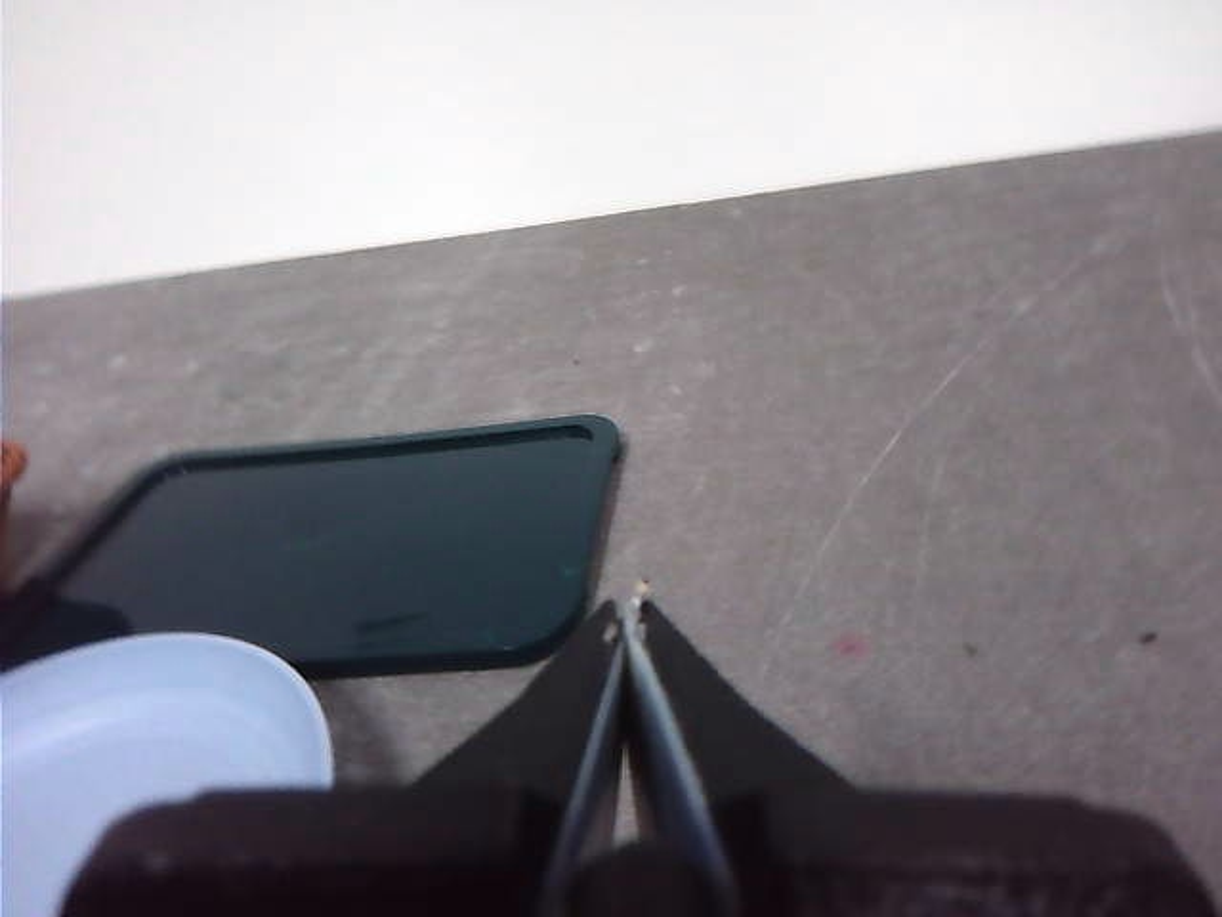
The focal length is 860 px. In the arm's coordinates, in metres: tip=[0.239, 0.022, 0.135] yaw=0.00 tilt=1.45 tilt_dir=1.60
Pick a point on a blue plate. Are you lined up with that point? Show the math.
Blue plate: at (134, 747)
Where the gripper would land if lowered vertically: below the picture
Offset right in the picture ≈ -0.195 m
Offset up in the picture ≈ 0.124 m
Picture right, in the arm's axes = (cos(yaw), sin(yaw)) = (cos(0.00), sin(0.00)) = (1.000, 0.000)
Picture up, in the arm's axes = (-sin(yaw), cos(yaw)) = (0.000, 1.000)
Move = offset right · picture right + offset up · picture up = -0.195 · (1.000, 0.000) + 0.124 · (0.000, 1.000) = (-0.195, 0.124) m
New position = tip + move = (0.239, 0.022) + (-0.195, 0.124) = (0.044, 0.146) m
Length of the move = √((-0.195)² + 0.124²) = 0.231 m
Lined up (within 0.02 m)? 0.231 ≥ 0.02, so no
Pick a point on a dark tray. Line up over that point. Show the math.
Dark tray: at (365, 545)
Where the gripper would land if lowered vertically: below the picture
Offset right in the picture ≈ -0.133 m
Offset up in the picture ≈ 0.218 m
Picture right, in the arm's axes = (cos(yaw), sin(yaw)) = (cos(0.00), sin(0.00)) = (1.000, 0.000)
Picture up, in the arm's axes = (-sin(yaw), cos(yaw)) = (0.000, 1.000)
Move = offset right · picture right + offset up · picture up = -0.133 · (1.000, 0.000) + 0.218 · (0.000, 1.000) = (-0.133, 0.218) m
New position = tip + move = (0.239, 0.022) + (-0.133, 0.218) = (0.106, 0.240) m
Length of the move = √((-0.133)² + 0.218²) = 0.255 m
Already lined up (within 0.02 m)? 0.255 ≥ 0.02, so no
